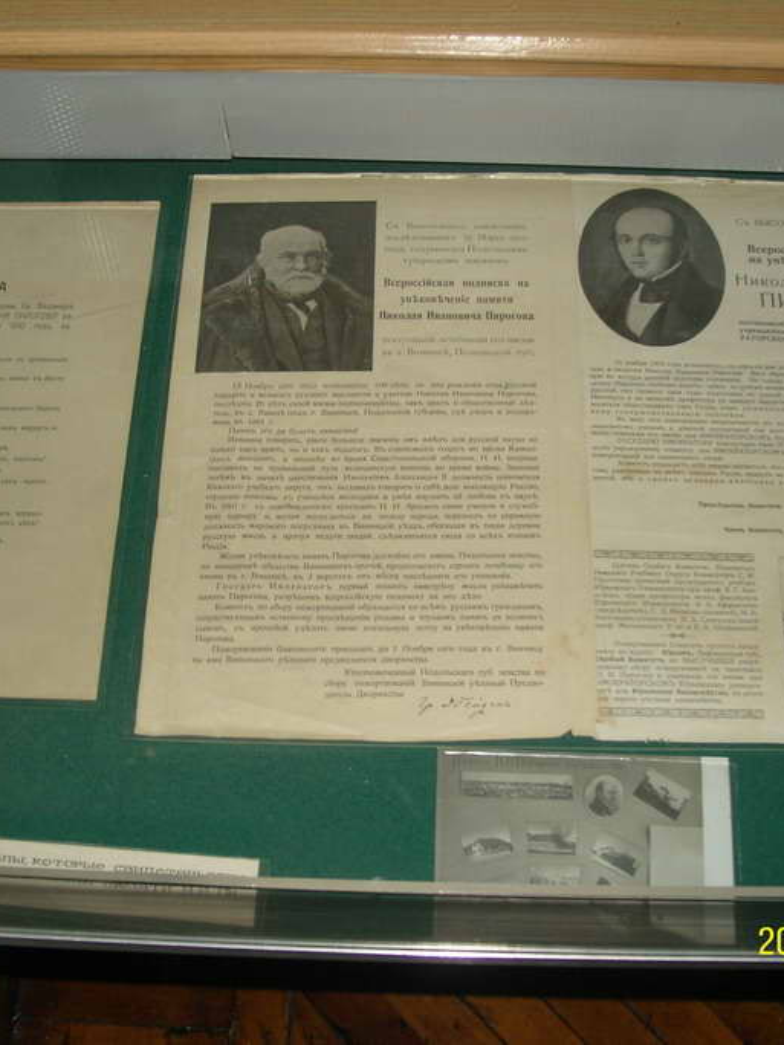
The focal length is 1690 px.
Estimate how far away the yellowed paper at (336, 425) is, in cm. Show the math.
Opposite edges: (361, 176), (361, 740)
Actual span ~ 29.5 cm
Span in the image = 740 - 176 = 564 px
Distance from the camera = focal length * actual span / span in the image = 1690 * 29.5 / 564 = 88.4 cm
